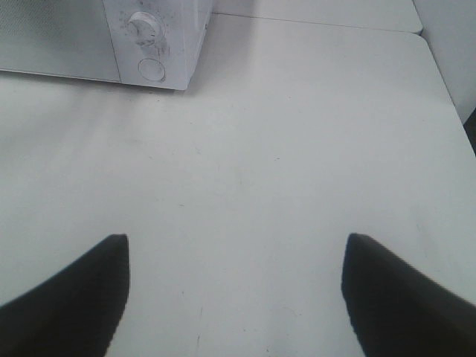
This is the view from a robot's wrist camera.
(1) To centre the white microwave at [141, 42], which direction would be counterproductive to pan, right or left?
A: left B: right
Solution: B
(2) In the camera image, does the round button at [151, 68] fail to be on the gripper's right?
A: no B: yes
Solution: B
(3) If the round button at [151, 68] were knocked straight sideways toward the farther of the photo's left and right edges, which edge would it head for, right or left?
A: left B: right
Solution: B
